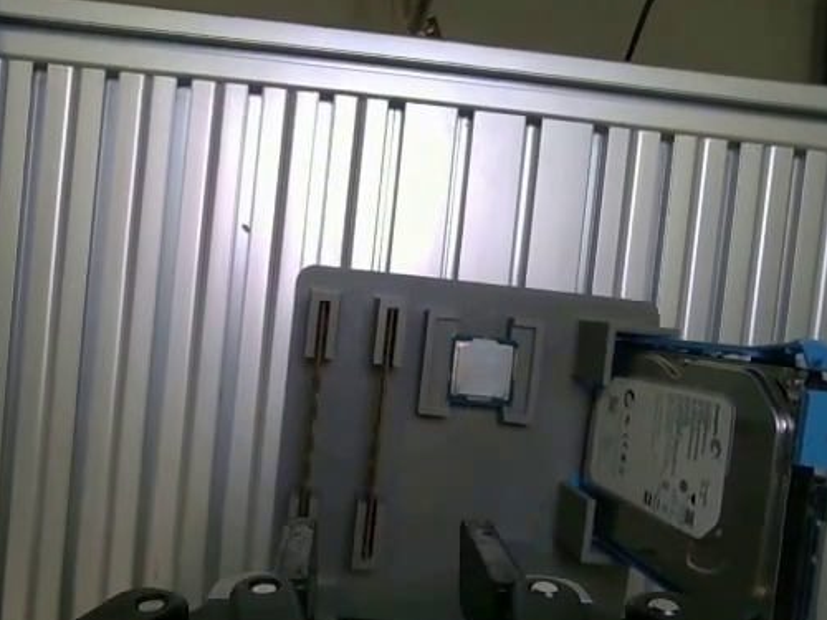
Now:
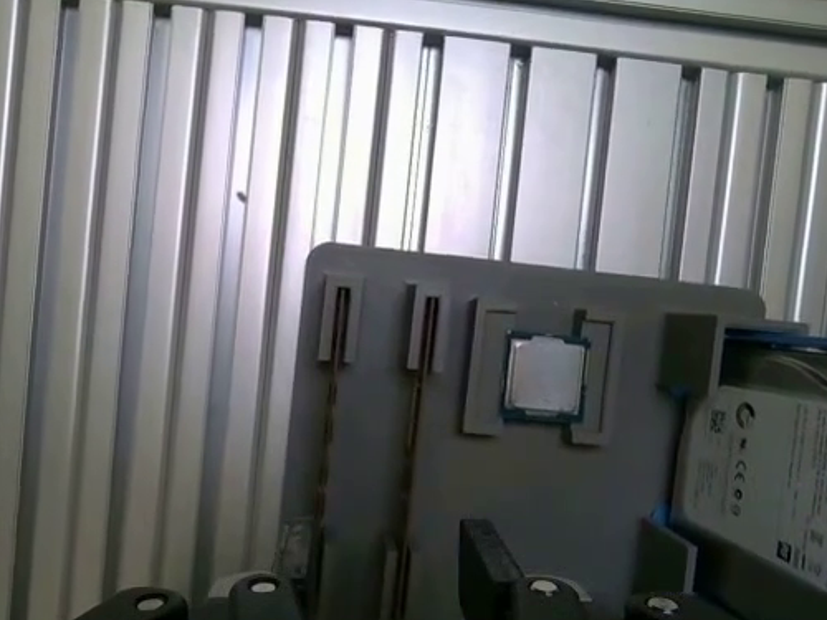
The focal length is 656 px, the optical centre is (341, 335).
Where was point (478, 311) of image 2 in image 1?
[430, 319]
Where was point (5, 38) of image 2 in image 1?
[62, 105]
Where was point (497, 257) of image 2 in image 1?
[447, 274]
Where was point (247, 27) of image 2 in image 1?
[250, 95]
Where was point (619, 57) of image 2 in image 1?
[544, 118]
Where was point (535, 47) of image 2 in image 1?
[477, 110]
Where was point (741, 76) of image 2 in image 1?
[641, 133]
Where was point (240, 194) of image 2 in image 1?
[245, 226]
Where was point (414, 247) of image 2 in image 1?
[382, 267]
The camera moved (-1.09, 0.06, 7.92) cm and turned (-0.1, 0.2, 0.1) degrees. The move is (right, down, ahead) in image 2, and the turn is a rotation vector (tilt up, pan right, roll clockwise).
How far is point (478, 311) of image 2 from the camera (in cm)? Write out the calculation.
In image 1: (430, 319)
Lens distortion: small
Without the rotation = (430, 319) rotated by (0.1, -0.2, -0.1) degrees = (428, 318)
Parallax in x = 428 − 478 = -50 px
Pixels from centre = 428 − 341 = 87 px
Depth = (focal length × move right − pixels from centre × move ahead) / parallax = (656 × (-1.09) − 87 × 7.92) / (-50) = (-715.04 − 689.04) / (-50) = -1404.08 / (-50) = 28.1 cm
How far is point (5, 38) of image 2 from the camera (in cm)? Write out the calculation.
In image 1: (62, 105)
Lens distortion: small
Without the rotation = (62, 105) rotated by (0.1, -0.2, -0.1) degrees = (59, 104)
Parallax in y = 104 − 38 = 66 px
Pixels from centre = 104 − 335 = -231 px
Depth = (focal length × move down − pixels from centre × move ahead) / parallax = (656 × 0.06 − (-231) × 7.92) / 66 = (39.36 − (-1829.52)) / 66 = 1868.88 / 66 = 28.3 cm
